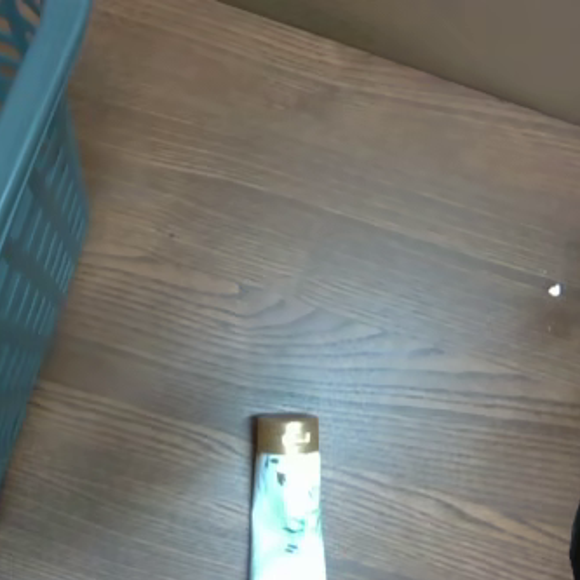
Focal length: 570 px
**Question:** Does the TCP fall short of the gold cap after 50 cm along its heading?
**Answer:** nope

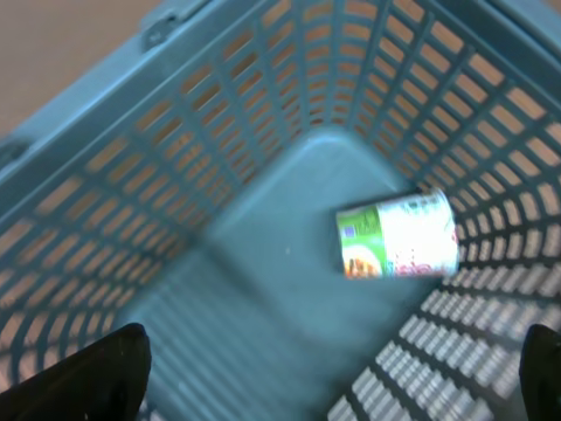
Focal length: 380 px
**Question:** Does the TCP fall short of the grey basket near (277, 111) after 12 cm along its heading?
**Answer:** yep

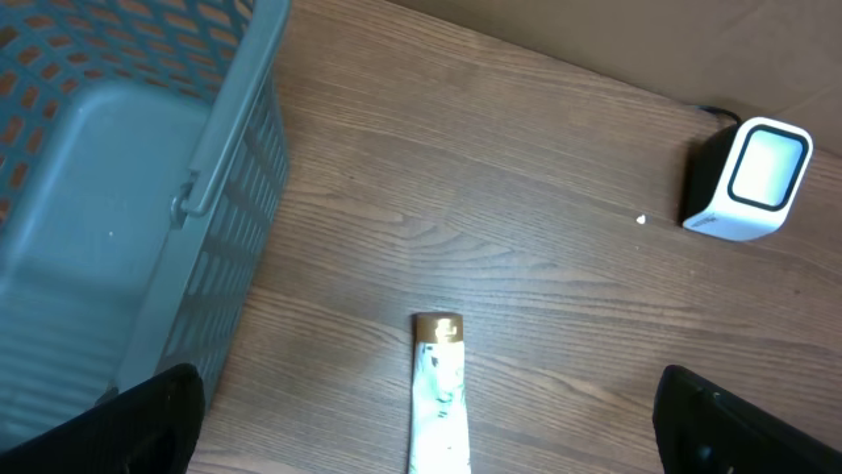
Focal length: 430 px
**Question:** Does the TCP fall short of the gold cap after 13 cm along its heading?
**Answer:** yep

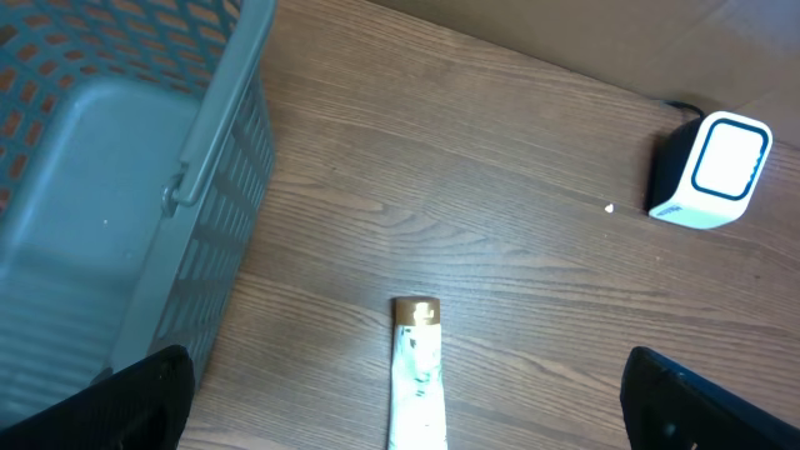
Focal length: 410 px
**Question:** Does the TCP fall short of the gold cap after 50 cm along its heading?
**Answer:** nope

